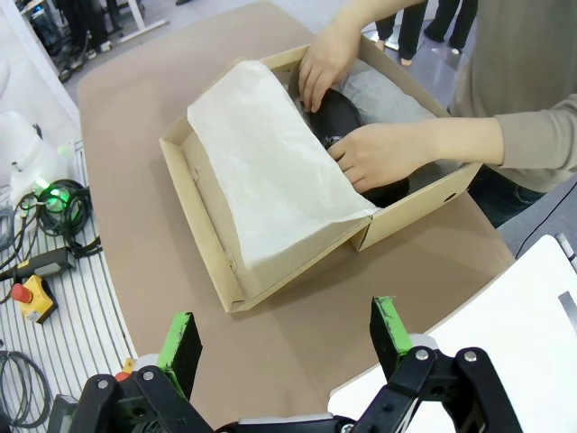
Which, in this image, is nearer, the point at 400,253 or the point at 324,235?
the point at 324,235

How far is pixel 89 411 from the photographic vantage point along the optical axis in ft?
0.237

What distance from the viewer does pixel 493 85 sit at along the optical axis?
0.483 m

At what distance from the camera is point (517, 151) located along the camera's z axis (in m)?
0.332

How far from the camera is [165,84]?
0.662 meters

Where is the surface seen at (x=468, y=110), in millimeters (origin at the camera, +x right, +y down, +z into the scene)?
(385, -242, 597)

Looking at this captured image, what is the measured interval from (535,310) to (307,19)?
2.597 m

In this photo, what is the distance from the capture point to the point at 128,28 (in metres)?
2.399

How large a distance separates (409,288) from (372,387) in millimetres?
152

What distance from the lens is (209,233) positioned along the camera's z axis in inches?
19.00

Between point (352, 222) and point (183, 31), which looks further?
point (183, 31)

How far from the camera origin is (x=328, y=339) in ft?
1.387

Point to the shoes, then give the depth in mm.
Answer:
(335,116), 478 mm

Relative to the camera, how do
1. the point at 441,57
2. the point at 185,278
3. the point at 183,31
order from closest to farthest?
the point at 185,278 → the point at 183,31 → the point at 441,57

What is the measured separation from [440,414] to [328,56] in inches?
21.61

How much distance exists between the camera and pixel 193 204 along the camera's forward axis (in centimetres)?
49.7

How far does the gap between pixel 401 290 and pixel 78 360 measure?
0.631 meters

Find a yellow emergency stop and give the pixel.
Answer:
(36,299)

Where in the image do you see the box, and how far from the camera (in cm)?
[212, 262], 44.4 cm

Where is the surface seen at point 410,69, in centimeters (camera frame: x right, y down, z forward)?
(84.9, -107.0, 199.0)
